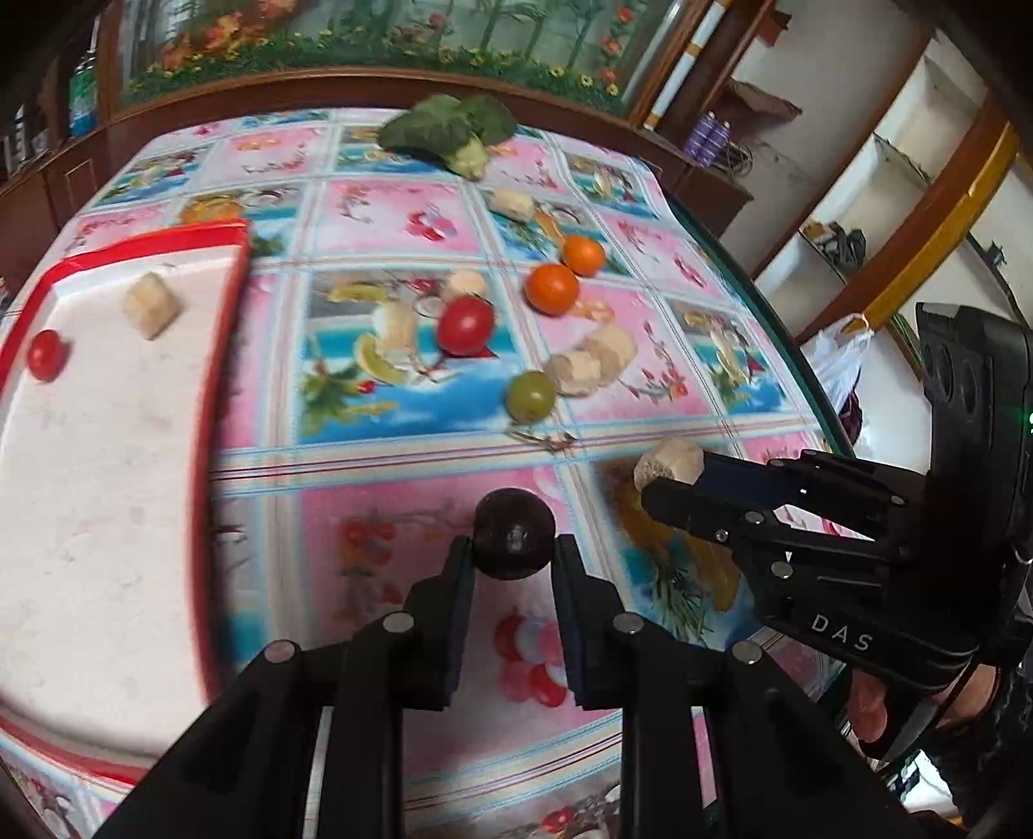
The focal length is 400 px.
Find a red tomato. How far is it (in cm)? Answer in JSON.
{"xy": [464, 327], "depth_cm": 19.3}
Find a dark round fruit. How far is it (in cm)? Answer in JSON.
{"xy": [514, 525], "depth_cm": 10.9}
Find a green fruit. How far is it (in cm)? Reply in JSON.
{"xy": [532, 392], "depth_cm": 18.7}
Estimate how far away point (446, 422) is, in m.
0.189
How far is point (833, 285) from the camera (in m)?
0.948
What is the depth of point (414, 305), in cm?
22.0
